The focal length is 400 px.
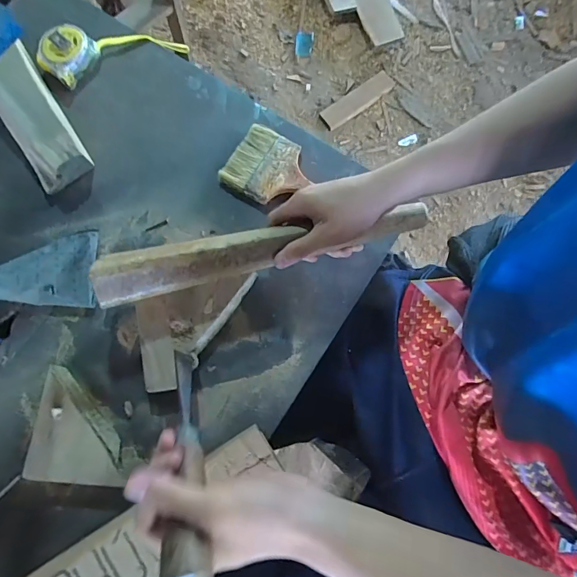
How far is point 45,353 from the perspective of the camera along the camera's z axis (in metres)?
0.459

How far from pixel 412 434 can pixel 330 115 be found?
1233 millimetres

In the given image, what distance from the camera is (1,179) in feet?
1.649

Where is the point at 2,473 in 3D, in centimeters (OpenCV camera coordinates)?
(-30.7, 19.8, 42.9)

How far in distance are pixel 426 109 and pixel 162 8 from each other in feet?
3.045

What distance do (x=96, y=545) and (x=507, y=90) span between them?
5.713ft

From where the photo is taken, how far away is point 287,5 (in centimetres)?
153.3

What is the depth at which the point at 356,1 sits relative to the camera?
58.37 inches

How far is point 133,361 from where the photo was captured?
0.456 metres

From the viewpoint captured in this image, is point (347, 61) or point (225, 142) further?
point (347, 61)

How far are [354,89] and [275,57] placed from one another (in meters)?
0.333

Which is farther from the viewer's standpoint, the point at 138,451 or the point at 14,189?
the point at 14,189

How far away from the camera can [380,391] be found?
1.537ft

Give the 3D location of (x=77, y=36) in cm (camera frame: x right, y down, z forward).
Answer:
(-28.1, -33.7, 51.9)

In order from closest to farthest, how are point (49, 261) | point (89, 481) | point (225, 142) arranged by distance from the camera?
1. point (89, 481)
2. point (49, 261)
3. point (225, 142)

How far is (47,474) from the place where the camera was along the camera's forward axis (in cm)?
40.9

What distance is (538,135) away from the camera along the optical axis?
0.352m

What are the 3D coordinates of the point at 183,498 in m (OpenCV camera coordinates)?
(-0.069, 0.138, 0.264)

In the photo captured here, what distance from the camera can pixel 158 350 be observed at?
439 millimetres

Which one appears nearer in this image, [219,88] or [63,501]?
[63,501]

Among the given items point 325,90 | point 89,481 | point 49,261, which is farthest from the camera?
point 325,90

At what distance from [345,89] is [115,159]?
117.8cm

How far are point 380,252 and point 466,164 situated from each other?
0.479 feet
